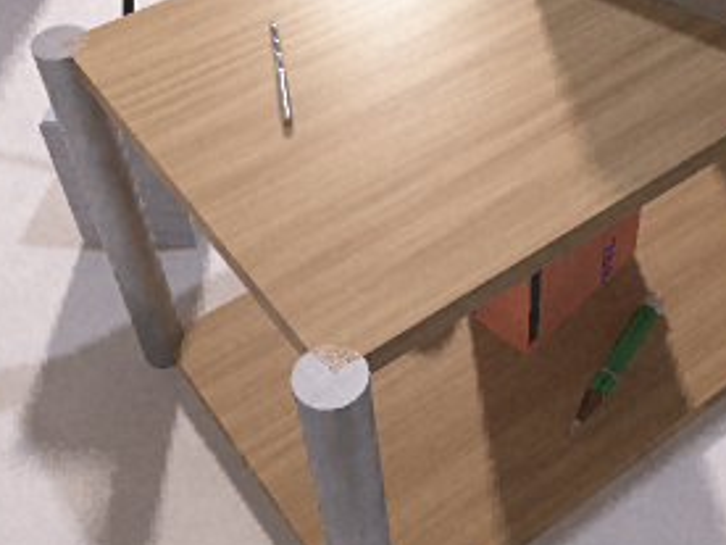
the point at (474, 538) range from camera (cm): 48
distance camera to the pencil at (619, 356) (cm): 52
Euclidean the point at (132, 264)–the pencil at (619, 356) (cm): 23
camera-to-point at (203, 364) distance (cm): 55
closer to viewer the point at (372, 438) vs the point at (132, 264): point at (372, 438)
range to the point at (503, 306) (cm): 52
the point at (703, 404) depth (from camera) (cm): 51
3D distance between the point at (203, 364) and the point at (595, 398) (cm): 19
